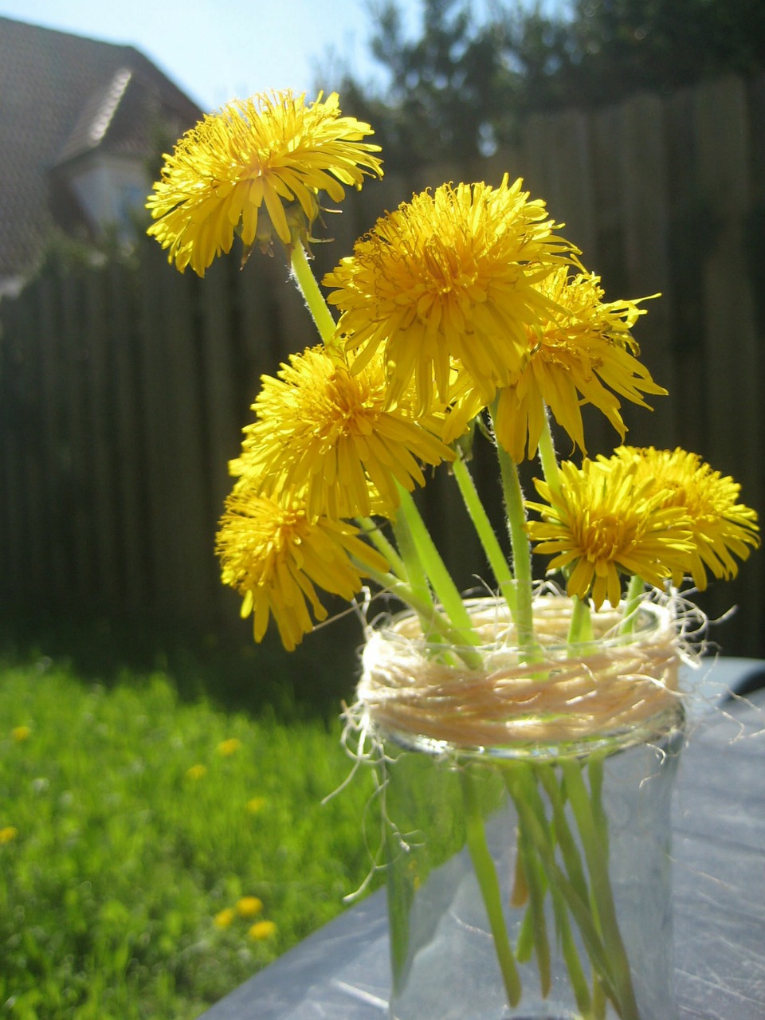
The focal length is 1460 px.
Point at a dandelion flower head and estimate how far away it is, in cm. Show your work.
Pixel: (448, 286)
Opposite edges: (356, 361), (546, 210)
Size in the image = √((546 − 356)² + (361 − 210)²) = 243 px
Actual size ≈ 4.3 cm
Depth = focal length × actual size ÷ size in the image = 1460 × 4.3 ÷ 243 = 25.8 cm
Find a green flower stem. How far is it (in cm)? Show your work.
Pixel: (569, 860)
Opposite edges: (535, 766), (586, 1015)
Size in the image = √((586 − 535)² + (1015 − 766)²) = 254 px
Actual size ≈ 5.0 cm
Depth = focal length × actual size ÷ size in the image = 1460 × 5.0 ÷ 254 = 28.7 cm
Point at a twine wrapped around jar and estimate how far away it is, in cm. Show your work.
Pixel: (523, 685)
Opposite edges: (357, 688), (676, 670)
Size in the image = √((676 − 357)² + (688 − 670)²) = 320 px
Actual size ≈ 6.2 cm
Depth = focal length × actual size ÷ size in the image = 1460 × 6.2 ÷ 320 = 28.3 cm
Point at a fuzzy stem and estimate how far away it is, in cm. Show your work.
Pixel: (517, 550)
Opposite edges: (505, 450), (529, 656)
Size in the image = √((529 − 505)² + (656 − 450)²) = 207 px
Actual size ≈ 4.0 cm
Depth = focal length × actual size ÷ size in the image = 1460 × 4.0 ÷ 207 = 28.2 cm
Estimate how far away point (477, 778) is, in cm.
28.9
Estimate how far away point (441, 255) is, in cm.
25.9
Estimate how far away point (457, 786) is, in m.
0.293
